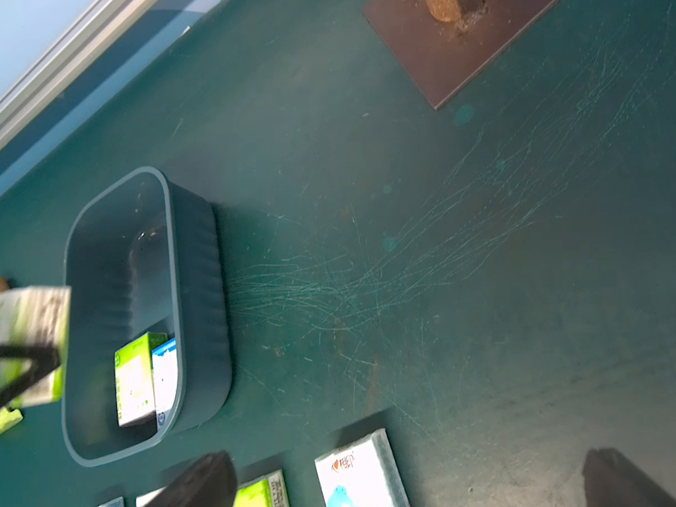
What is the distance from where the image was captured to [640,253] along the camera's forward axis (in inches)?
8.61

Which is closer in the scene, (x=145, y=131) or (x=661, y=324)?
(x=661, y=324)

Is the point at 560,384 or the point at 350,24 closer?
the point at 560,384

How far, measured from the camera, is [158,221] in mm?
490

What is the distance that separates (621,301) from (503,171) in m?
0.121

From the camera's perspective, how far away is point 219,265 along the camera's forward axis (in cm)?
41.9

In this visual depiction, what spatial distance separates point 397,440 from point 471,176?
0.202 m

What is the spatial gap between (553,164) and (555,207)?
0.100ft

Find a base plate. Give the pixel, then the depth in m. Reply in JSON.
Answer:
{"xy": [471, 37], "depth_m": 0.319}

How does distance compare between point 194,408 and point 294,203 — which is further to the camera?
point 294,203

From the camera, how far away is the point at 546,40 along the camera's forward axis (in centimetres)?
28.2

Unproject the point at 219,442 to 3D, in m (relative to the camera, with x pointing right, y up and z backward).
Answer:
(-0.110, -0.169, -0.379)

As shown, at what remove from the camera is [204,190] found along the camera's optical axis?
0.467 meters

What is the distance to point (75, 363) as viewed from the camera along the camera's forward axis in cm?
42.4

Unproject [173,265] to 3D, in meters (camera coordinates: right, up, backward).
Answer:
(-0.141, -0.010, -0.362)

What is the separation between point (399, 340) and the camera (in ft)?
0.981

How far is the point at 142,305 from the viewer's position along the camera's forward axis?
1.570 ft

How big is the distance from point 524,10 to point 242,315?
36.0cm
